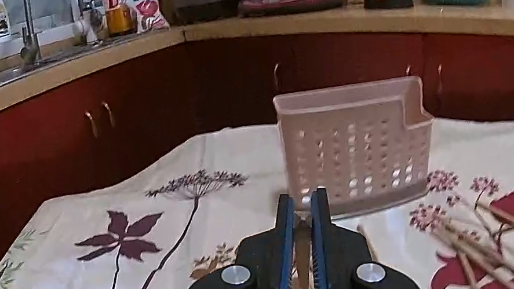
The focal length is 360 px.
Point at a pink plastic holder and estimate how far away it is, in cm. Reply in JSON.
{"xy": [354, 140], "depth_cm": 39.6}
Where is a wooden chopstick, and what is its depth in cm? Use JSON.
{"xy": [458, 245], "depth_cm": 35.0}
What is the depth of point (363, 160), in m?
0.406
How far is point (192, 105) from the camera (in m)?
1.156
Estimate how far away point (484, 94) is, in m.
0.790
